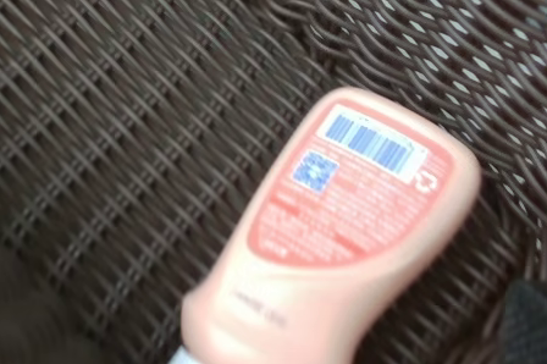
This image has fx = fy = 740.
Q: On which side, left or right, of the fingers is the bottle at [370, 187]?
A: Right
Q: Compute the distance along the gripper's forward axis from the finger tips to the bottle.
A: 97 mm
